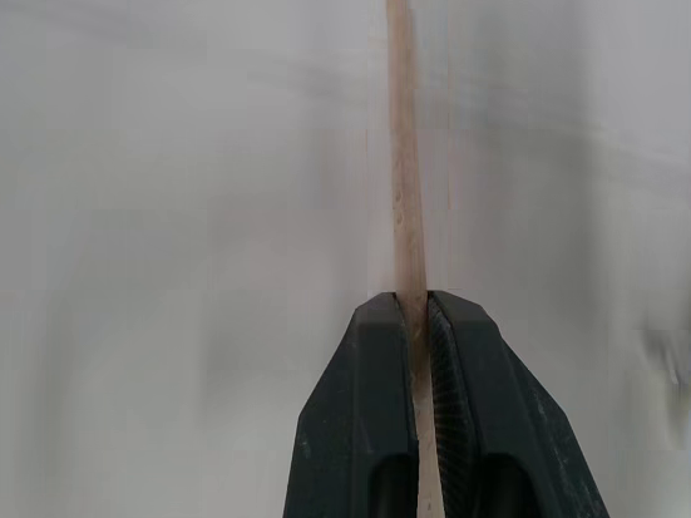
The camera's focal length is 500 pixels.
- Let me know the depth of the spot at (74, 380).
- 10.7 cm.
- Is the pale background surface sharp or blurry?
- Blurry
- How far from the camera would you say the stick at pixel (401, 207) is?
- I'd say 11.7 cm.
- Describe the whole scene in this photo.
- Two black gripper fingers reach up from the bottom of the view, holding a thin, light brown stick between them. The stick extends up past the top edge of the photo. Behind it is a pale grey-white surface with soft shadows.
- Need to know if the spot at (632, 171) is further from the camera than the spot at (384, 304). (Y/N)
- Y
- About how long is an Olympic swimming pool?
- An Olympic swimming pool is 50 metres long.
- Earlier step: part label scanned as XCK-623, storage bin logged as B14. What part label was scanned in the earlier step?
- XCK-623
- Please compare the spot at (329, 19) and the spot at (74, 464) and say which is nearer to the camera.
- The spot at (74, 464) is closer.
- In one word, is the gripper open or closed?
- Closed
